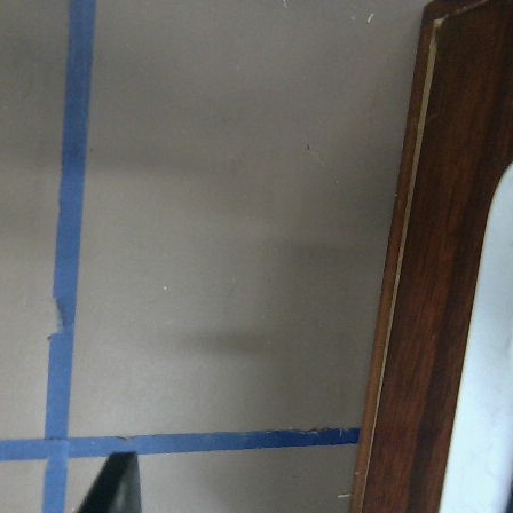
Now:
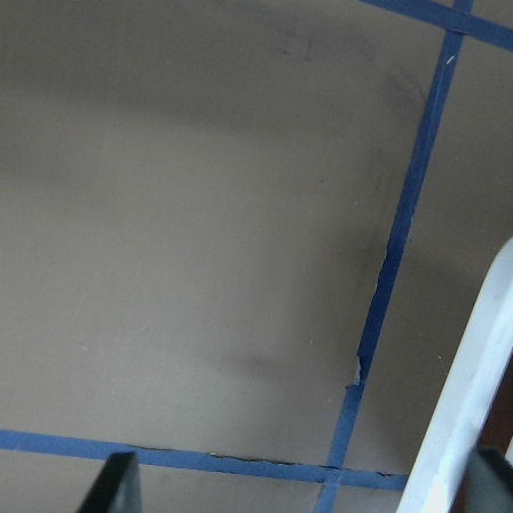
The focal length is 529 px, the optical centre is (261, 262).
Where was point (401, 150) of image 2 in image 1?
[52, 40]
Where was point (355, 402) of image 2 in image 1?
[66, 355]
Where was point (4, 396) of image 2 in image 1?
out of view
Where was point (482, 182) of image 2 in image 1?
[169, 73]
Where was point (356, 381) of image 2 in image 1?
[59, 329]
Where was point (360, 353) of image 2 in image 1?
[56, 293]
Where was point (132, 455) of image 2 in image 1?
on the gripper
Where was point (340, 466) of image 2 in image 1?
[65, 436]
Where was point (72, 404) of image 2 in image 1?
out of view
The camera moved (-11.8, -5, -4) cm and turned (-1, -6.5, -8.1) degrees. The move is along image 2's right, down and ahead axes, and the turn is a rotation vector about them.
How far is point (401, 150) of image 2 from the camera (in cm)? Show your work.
In image 1: (52, 40)
Lens distortion: small
Corrected for the turn = (52, 40) rotated by (1, 6.5, 8.1) degrees = (150, 14)
Disparity in x = 150 - 401 = -251 px
Pixels from centre = 150 - 261 = -111 px
Depth = (focal length * move right - pixels from centre * move ahead) / disparity = (529 * (-11.8) - (-111) * (-4)) / (-251) = (-6242.2 - 444) / (-251) = -6686.2 / (-251) = 26.6 cm
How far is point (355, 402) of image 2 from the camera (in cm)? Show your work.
In image 1: (66, 355)
Lens distortion: small
Corrected for the turn = (66, 355) rotated by (1, 6.5, 8.1) degrees = (122, 319)
Disparity in x = 122 - 355 = -233 px
Pixels from centre = 122 - 261 = -139 px
Depth = (focal length * move right - pixels from centre * move ahead) / disparity = (529 * (-11.8) - (-139) * (-4)) / (-233) = (-6242.2 - 556) / (-233) = -6798.2 / (-233) = 29.2 cm
